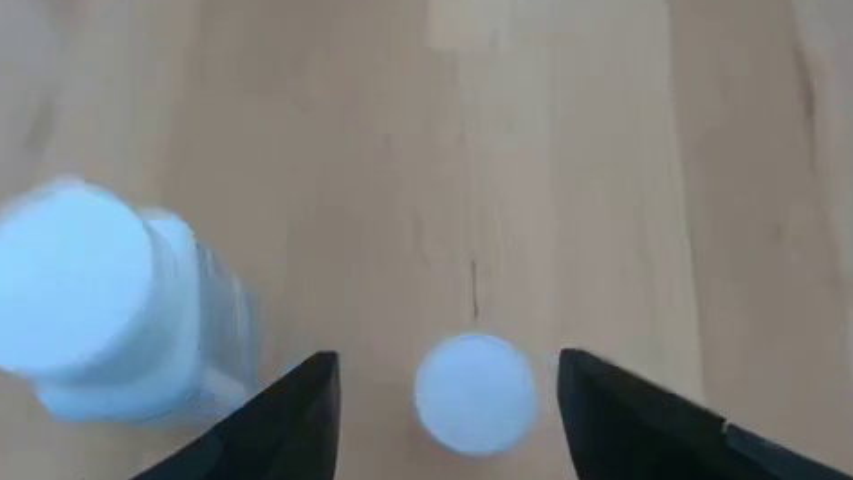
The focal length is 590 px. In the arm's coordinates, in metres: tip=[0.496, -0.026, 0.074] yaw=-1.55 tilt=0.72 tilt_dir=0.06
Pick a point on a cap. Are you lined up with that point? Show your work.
Cap: at (476, 394)
Where the gripper would land if lowered straight down: (453, 399)
Error right in the image ≈ 0.005 m
Error up in the image ≈ 0.001 m
Image right, in the arm's axes = (cos(yaw), sin(yaw)) = (cos(-1.55), sin(-1.55)) = (0.021, -1.000)
Image up, in the arm's axes = (-sin(yaw), cos(yaw)) = (1.000, 0.021)
Move = error right · image right + error up · image up = 0.005 · (0.021, -1.000) + 0.001 · (1.000, 0.021) = (0.001, -0.005) m
Target = tip + move = (0.496, -0.026) + (0.001, -0.005) = (0.497, -0.031) m
Distance to move = √(0.001² + (-0.005)²) = 0.005 m
Lined up (within 0.02 m)? 0.005 < 0.02, so yes
